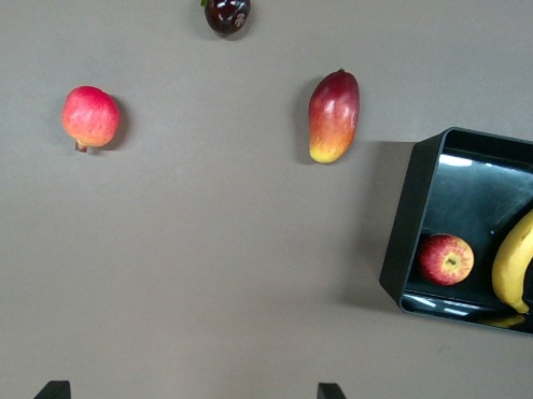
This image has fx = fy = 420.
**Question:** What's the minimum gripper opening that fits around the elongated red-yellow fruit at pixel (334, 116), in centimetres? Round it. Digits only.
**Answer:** 6

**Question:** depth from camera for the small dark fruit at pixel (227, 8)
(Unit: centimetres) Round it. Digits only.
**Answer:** 54

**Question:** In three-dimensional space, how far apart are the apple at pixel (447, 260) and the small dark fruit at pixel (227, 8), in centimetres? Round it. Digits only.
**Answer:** 45

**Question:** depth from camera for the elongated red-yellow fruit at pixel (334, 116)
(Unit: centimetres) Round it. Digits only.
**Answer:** 55

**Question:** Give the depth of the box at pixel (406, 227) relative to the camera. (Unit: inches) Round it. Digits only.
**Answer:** 23

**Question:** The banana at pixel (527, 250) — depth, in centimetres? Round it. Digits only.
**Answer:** 59

